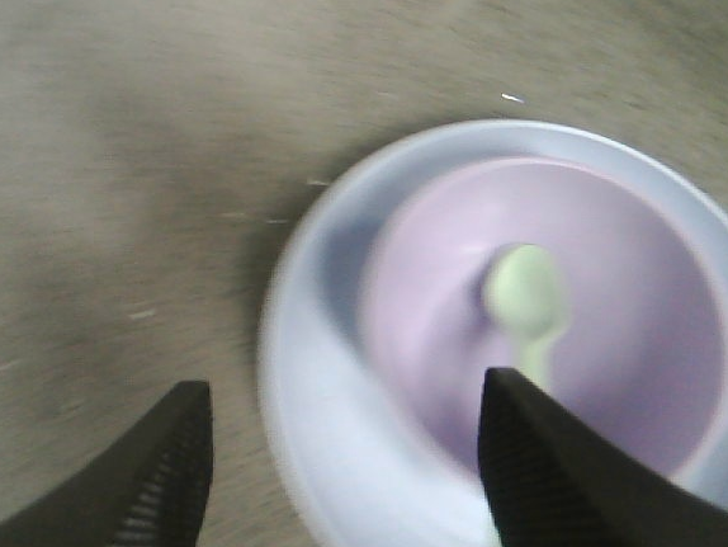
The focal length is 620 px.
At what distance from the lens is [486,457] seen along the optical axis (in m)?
0.116

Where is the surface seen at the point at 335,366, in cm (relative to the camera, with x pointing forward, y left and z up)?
(27.3, 1.3, -4.1)

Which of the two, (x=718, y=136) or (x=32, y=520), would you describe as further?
(x=718, y=136)

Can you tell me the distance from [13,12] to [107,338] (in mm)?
197

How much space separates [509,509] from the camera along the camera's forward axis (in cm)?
10.6

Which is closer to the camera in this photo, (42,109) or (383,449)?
(383,449)

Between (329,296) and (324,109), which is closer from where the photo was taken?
(329,296)

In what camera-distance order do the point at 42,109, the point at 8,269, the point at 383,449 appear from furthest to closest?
1. the point at 42,109
2. the point at 8,269
3. the point at 383,449

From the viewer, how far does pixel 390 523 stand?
0.840ft

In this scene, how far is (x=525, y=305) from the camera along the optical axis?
11.30 inches

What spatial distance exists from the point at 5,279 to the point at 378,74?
0.216m

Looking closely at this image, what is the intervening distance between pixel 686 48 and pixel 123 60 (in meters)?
0.301

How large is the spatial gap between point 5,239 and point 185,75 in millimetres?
124

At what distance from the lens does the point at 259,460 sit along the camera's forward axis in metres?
0.275

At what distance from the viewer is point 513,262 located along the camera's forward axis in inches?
11.35

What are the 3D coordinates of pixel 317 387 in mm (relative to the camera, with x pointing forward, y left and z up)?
(267, 20, -49)

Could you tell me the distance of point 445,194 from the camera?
272mm

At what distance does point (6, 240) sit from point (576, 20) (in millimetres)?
318

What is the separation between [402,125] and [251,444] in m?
0.175

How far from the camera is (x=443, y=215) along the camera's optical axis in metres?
0.284

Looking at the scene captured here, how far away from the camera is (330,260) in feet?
0.918

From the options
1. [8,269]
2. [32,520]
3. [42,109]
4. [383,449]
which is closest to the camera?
[32,520]

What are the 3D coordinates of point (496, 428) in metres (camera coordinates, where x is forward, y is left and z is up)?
(0.110, -0.023, -0.027)
